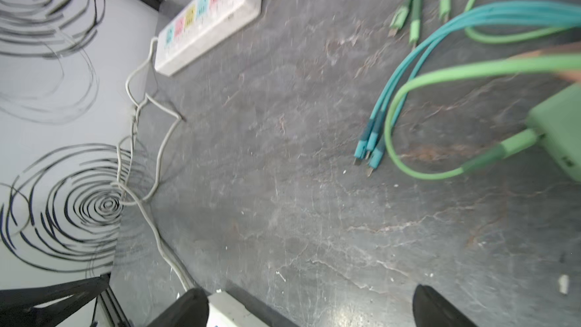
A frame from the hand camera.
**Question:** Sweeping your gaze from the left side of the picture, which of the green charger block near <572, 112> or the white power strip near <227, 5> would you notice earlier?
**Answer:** the white power strip

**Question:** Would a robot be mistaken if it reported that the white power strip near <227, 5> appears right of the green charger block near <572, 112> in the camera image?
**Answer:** yes

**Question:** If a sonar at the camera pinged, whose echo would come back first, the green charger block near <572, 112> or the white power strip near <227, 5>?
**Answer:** the green charger block

